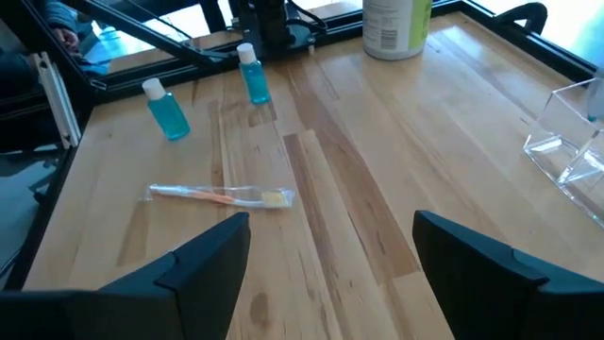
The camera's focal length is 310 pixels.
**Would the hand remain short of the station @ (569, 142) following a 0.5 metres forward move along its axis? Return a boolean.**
False

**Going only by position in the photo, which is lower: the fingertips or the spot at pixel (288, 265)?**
The spot at pixel (288, 265)

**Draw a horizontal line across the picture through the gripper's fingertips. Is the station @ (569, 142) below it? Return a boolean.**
False

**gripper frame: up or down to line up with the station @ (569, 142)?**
Down

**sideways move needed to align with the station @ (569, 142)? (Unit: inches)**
Right 10.9 inches

